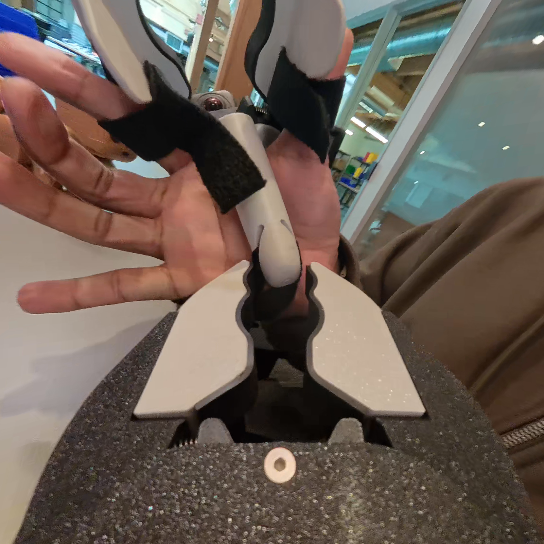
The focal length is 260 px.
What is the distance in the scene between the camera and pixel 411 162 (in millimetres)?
1973

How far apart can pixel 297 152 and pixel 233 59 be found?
163.3 centimetres

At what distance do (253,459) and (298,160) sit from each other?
0.13 meters

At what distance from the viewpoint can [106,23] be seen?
100mm

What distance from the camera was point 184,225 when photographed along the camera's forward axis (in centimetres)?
15.1

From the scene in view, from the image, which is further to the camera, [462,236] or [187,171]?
[462,236]

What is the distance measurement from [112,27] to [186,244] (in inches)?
3.46

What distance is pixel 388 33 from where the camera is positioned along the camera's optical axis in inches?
98.13

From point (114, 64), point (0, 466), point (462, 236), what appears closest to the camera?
point (114, 64)

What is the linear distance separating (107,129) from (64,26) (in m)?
7.05

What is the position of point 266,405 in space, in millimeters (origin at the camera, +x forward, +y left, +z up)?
(182, 3, -95)

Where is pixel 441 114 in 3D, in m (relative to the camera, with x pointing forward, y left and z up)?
(1.821, -1.167, 1.076)

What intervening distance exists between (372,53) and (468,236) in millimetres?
3173

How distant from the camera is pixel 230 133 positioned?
0.12 meters

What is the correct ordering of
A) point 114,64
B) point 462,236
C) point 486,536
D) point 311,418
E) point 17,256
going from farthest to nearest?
1. point 462,236
2. point 17,256
3. point 311,418
4. point 114,64
5. point 486,536

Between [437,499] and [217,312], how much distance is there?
7.5 cm

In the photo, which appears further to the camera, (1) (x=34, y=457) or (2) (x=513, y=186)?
(2) (x=513, y=186)

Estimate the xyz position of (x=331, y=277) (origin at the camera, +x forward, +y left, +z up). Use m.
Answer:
(0.112, -0.026, -0.003)

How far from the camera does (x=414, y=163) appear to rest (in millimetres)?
1952

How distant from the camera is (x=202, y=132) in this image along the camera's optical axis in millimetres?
125

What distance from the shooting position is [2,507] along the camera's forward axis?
105 millimetres

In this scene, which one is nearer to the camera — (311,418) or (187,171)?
(187,171)

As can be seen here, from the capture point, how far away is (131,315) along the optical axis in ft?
0.72
